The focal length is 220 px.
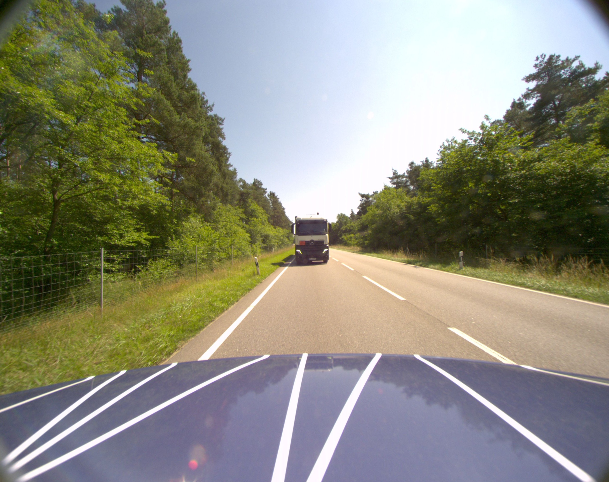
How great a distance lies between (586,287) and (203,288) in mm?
12740

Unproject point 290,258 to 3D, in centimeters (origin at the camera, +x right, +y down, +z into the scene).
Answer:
(-150, 188, 2306)

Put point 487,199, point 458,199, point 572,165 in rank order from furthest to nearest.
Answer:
point 458,199 → point 487,199 → point 572,165

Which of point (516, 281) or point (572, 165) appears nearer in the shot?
point (516, 281)

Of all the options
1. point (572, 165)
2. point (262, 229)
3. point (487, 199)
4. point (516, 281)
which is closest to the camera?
point (516, 281)

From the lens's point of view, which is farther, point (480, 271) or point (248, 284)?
point (480, 271)

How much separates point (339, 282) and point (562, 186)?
13.2 meters

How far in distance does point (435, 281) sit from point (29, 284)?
47.5ft

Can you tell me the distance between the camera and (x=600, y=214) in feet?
31.6

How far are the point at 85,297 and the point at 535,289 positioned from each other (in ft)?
47.3

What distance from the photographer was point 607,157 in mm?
13239

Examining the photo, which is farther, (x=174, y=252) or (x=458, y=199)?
(x=458, y=199)

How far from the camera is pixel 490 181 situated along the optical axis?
569 inches

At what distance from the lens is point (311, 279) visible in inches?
388

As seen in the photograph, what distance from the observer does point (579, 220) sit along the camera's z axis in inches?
433

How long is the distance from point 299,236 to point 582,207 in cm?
1569

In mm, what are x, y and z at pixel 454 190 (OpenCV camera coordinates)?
(10825, -3663, 15774)

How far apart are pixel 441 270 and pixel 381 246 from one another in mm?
25140

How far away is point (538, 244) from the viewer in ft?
45.6

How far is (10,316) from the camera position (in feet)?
21.7

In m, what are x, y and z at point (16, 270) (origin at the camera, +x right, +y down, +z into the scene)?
(-8.33, 0.84, 6.32)

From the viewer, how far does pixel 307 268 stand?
46.9 ft

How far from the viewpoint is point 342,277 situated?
10257 mm
